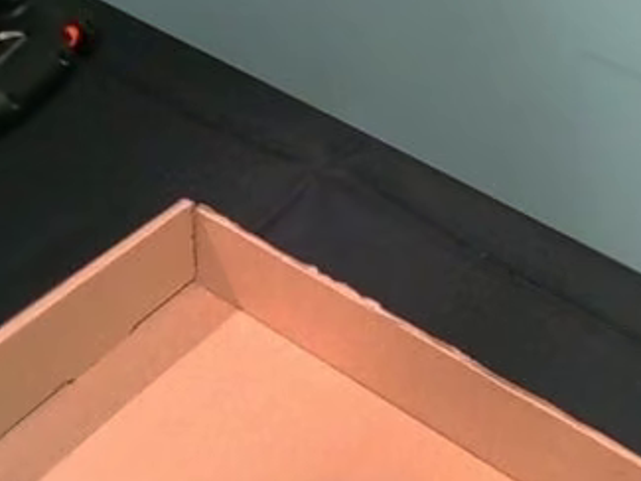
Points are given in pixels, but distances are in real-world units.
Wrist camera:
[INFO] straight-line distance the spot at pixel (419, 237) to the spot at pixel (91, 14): 9.0 inches
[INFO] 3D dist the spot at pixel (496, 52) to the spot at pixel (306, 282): 17.2 inches
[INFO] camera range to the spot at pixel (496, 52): 25.5 inches
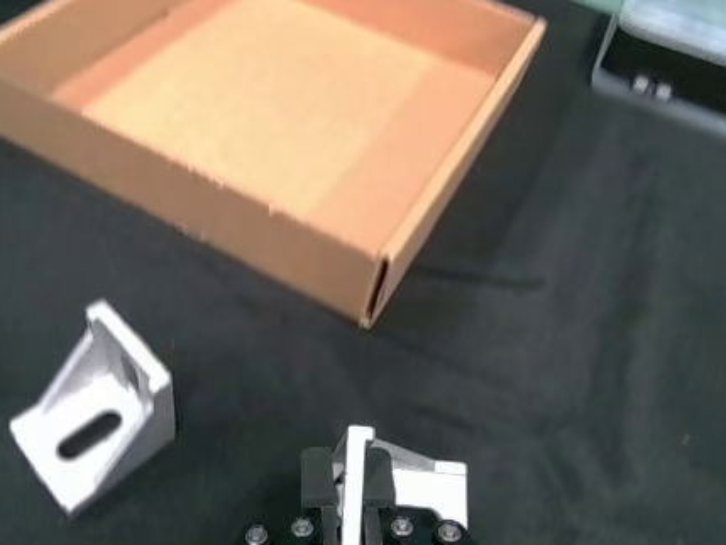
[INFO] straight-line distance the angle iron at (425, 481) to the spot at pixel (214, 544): 3.1 inches
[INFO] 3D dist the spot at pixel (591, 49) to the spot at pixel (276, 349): 11.9 inches
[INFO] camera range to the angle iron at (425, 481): 6.2 inches
